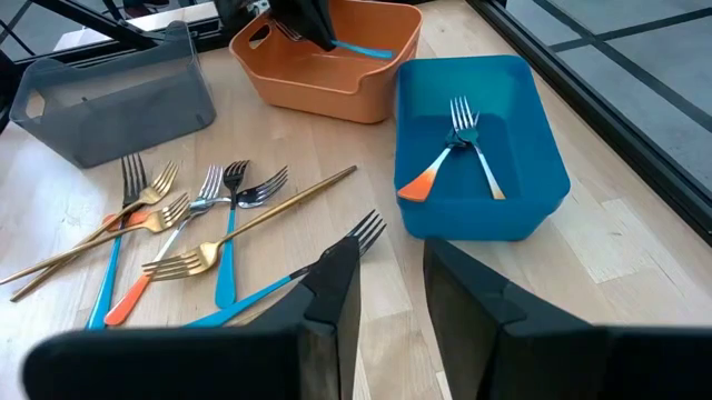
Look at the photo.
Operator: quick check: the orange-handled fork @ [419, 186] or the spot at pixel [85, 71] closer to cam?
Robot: The orange-handled fork @ [419, 186]
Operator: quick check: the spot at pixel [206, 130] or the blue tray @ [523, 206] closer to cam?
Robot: The blue tray @ [523, 206]
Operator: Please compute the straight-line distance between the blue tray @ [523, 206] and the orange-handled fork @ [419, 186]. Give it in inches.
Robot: About 3.0 inches
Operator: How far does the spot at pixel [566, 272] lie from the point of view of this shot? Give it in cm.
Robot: About 28.7 centimeters
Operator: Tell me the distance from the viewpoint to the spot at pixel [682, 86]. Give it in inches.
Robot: About 62.2 inches
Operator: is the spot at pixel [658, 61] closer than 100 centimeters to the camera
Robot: Nope
